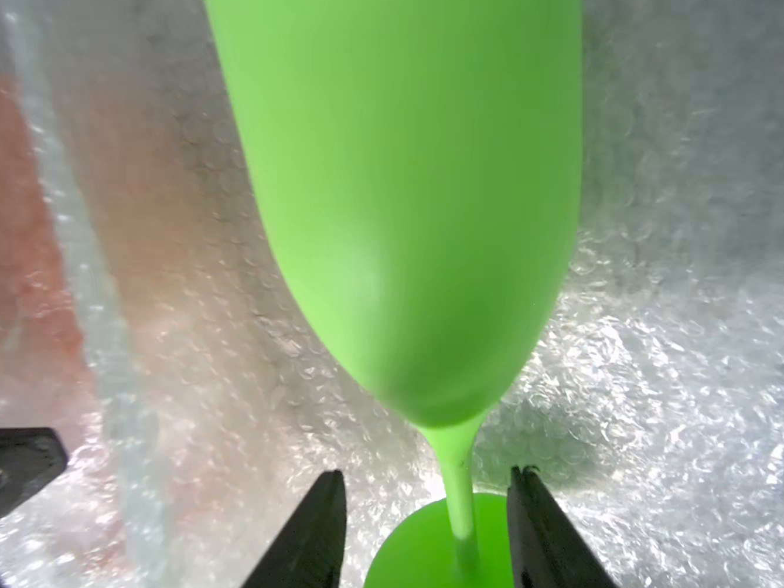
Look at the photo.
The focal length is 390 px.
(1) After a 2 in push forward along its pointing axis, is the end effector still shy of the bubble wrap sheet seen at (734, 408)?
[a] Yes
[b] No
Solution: b
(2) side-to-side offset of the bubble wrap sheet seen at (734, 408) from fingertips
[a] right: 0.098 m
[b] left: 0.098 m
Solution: a
